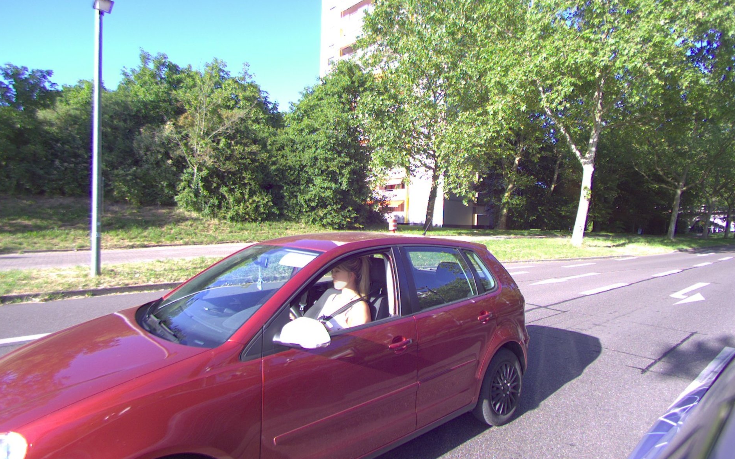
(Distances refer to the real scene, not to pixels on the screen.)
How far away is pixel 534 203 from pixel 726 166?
74.9 feet

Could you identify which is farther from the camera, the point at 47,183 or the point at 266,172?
the point at 266,172

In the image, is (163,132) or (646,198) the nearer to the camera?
(163,132)

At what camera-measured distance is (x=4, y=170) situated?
1651 centimetres

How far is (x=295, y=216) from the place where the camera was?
21.7 m

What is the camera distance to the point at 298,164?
22.0 meters

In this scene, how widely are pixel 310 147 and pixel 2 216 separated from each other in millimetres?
14209

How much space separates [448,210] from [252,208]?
30.1m

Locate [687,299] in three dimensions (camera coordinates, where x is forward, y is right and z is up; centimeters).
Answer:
(853, 689, -144)

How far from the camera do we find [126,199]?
18346 mm

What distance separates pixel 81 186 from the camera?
17877mm

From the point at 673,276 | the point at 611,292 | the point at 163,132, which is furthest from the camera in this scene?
the point at 163,132

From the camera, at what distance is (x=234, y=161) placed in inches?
815

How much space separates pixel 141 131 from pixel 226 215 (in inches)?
279

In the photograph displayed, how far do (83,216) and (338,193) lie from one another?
39.9 ft

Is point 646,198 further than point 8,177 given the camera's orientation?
Yes

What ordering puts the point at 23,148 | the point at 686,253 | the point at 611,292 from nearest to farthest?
1. the point at 611,292
2. the point at 23,148
3. the point at 686,253

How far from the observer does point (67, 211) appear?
16.4 m

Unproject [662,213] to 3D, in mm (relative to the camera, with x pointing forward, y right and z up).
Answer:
(55763, 41699, 2198)

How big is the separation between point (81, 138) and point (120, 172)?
9.71 ft

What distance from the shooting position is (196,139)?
19611mm

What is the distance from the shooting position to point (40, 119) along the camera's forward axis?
65.3 feet

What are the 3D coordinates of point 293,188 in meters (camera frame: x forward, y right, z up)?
(21.50, -4.11, 2.20)
